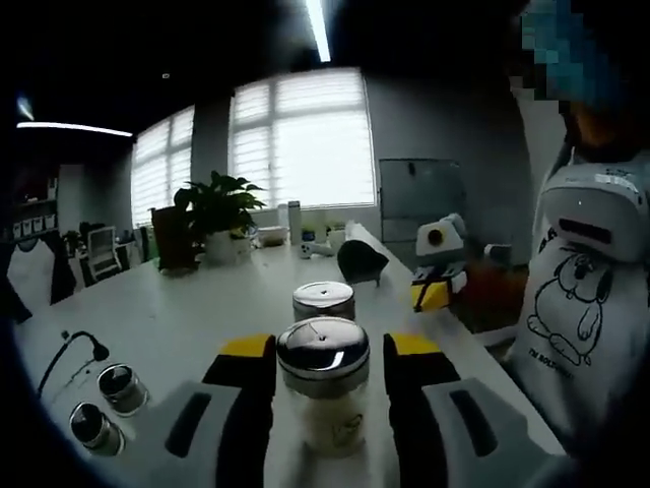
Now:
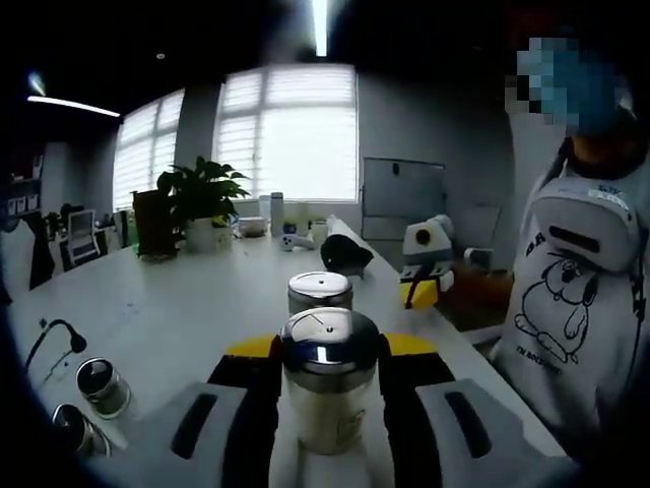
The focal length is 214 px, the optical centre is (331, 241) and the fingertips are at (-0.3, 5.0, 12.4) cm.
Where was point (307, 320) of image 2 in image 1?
[303, 330]
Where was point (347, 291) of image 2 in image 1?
[349, 300]
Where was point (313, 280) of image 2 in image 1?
[316, 290]
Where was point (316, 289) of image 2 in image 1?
[319, 299]
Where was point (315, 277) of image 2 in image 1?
[319, 287]
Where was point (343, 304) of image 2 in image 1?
[344, 313]
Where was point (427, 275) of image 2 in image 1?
[438, 276]
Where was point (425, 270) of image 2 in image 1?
[437, 272]
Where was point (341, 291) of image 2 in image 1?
[343, 300]
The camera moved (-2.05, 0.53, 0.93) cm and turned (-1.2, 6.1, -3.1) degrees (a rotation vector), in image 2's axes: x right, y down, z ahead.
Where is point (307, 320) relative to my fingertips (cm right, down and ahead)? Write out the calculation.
Match in image 1: (303, 330)
Lens distortion: small
Without the rotation = (303, 330) rotated by (1.2, -6.1, 3.1) degrees = (275, 324)
Disparity in x = 275 - 307 = -32 px
Pixels from centre = 275 - 331 = -56 px
Depth = (focal length * move right - pixels from centre * move ahead) / disparity = (214 * (-2.05) - (-56) * 0.93) / (-32) = (-438.7 - (-52.08)) / (-32) = -386.62 / (-32) = 12.1 cm
Right of the camera: about -1.5 cm
Down from the camera: about 4.7 cm
From the fingertips = (right, down, depth) - fingertips = (-1.5, 4.7, 12.1) - (-0.3, 5.0, 12.4) = (-1.2, -0.3, -0.3) cm
Between the fingers? yes
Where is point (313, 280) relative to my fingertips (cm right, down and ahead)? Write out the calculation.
Match in image 1: (316, 290)
Lens distortion: small
Without the rotation = (316, 290) rotated by (1.2, -6.1, 3.1) degrees = (290, 284)
Disparity in x = 290 - 313 = -23 px
Pixels from centre = 290 - 331 = -41 px
Depth = (focal length * move right - pixels from centre * move ahead) / disparity = (214 * (-2.05) - (-41) * 0.93) / (-23) = (-438.7 - (-38.13)) / (-23) = -400.57 / (-23) = 17.4 cm
Right of the camera = (x - centre x) * depth / focal length = (313 - 331) * 17.4 / 214 = -1.5 cm
Down from the camera = (y - centre y) * depth / focal length = (280 - 241) * 17.4 / 214 = 3.2 cm
From the fingertips = (right, down, depth) - fingertips = (-1.5, 3.2, 17.4) - (-0.3, 5.0, 12.4) = (-1.2, -1.8, 5.0) cm
Between the fingers? no
